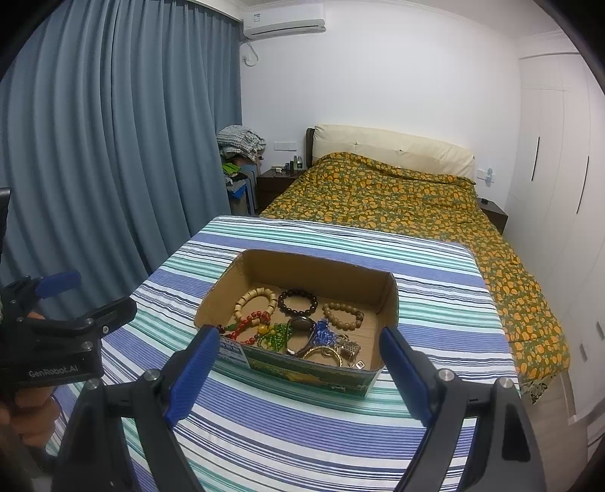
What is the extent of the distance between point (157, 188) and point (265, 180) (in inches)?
47.17

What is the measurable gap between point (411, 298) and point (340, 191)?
1486 mm

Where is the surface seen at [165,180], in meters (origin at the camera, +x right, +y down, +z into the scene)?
(-0.960, -0.587, 1.423)

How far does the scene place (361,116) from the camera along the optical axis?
6.225ft

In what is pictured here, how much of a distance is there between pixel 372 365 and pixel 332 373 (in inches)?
3.96

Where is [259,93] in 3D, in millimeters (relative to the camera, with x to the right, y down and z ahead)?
(-415, -1823, 2019)

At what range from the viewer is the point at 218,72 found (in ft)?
5.304

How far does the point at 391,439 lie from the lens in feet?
0.770

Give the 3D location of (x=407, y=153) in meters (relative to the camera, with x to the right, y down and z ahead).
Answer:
(1.024, -1.007, 1.828)

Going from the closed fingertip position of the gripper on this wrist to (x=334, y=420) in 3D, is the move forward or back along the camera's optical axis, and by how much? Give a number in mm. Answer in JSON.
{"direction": "forward", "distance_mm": 142}

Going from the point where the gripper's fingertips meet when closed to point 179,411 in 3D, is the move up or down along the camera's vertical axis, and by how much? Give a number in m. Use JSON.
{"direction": "down", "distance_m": 0.022}

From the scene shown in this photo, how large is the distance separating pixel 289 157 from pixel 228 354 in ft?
7.960

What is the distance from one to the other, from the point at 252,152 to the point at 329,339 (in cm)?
227.1

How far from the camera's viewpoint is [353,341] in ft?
1.195

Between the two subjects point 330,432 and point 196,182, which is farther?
point 196,182

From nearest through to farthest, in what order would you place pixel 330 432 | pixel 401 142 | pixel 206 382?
pixel 330 432
pixel 206 382
pixel 401 142

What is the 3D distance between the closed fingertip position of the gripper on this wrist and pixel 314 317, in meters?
0.313

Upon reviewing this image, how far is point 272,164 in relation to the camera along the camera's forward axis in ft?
8.154

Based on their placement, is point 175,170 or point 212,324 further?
point 175,170

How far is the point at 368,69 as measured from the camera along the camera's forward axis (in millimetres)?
1596

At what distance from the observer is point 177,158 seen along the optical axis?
4.746 feet

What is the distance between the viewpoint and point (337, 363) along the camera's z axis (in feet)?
1.136

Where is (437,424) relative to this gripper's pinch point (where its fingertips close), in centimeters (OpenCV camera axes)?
(4.5, 1.7, -7.7)

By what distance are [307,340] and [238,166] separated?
86.13 inches

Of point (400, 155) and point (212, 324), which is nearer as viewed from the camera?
point (212, 324)

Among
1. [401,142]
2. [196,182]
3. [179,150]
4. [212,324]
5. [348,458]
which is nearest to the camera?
[348,458]

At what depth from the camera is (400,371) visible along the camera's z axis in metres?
0.094
